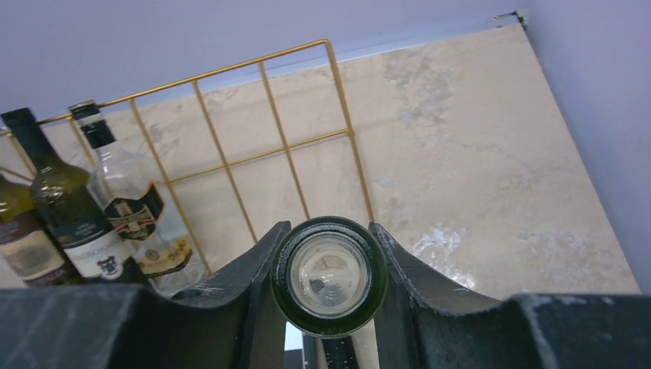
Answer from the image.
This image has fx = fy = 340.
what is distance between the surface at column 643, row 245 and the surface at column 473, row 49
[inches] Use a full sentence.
The straight-line distance between the surface at column 643, row 245 and the surface at column 473, row 49 is 15.2 in.

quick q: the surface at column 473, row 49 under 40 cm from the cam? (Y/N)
N

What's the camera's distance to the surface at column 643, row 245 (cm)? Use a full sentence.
Looking through the camera, the surface at column 643, row 245 is about 41.4 cm away.

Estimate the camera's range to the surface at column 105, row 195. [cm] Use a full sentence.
From where the picture was taken, the surface at column 105, row 195 is about 42.2 cm away.

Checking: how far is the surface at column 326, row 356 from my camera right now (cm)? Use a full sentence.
Looking through the camera, the surface at column 326, row 356 is about 42.3 cm away.

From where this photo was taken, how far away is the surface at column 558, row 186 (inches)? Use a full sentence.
The depth of the surface at column 558, row 186 is 18.6 in.

